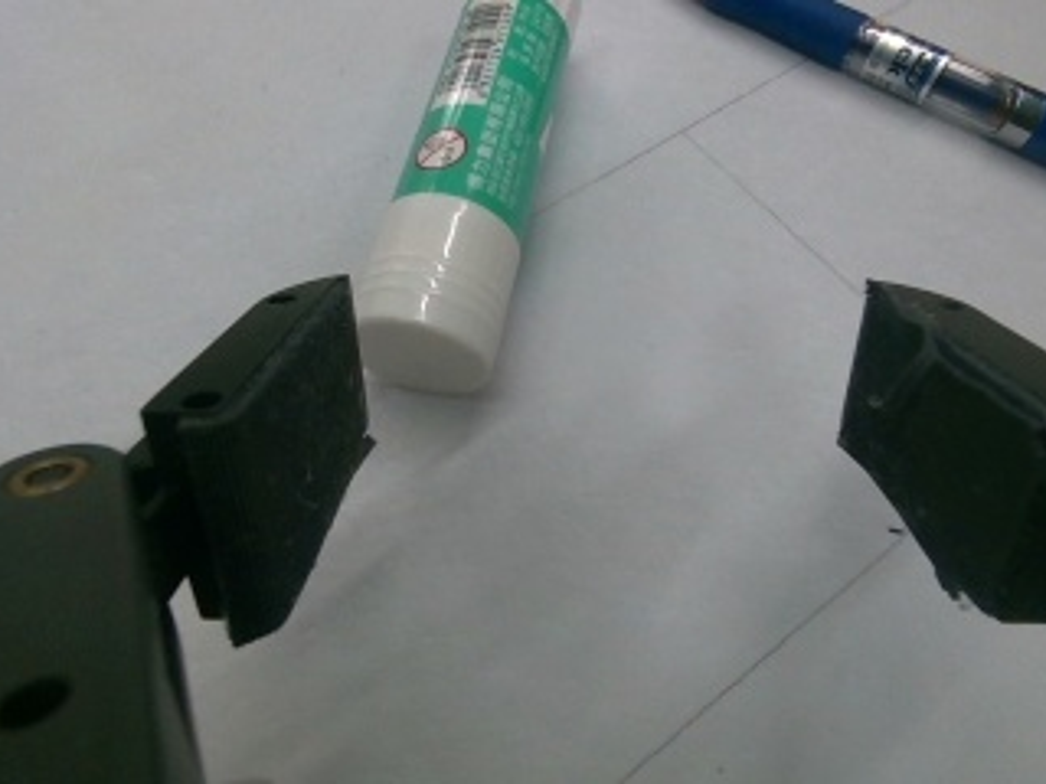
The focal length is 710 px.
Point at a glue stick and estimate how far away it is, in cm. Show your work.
Location: (436, 279)
Edges: (404, 173), (528, 202)
Span in the image = sqrt((528 - 404)^2 + (202 - 173)^2) = 127 px
Real span: about 2.2 cm
Distance from the camera = focal length * real span / span in the image = 710 * 2.2 / 127 = 12.3 cm
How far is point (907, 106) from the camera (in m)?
0.162
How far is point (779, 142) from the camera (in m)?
0.158
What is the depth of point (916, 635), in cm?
11.2
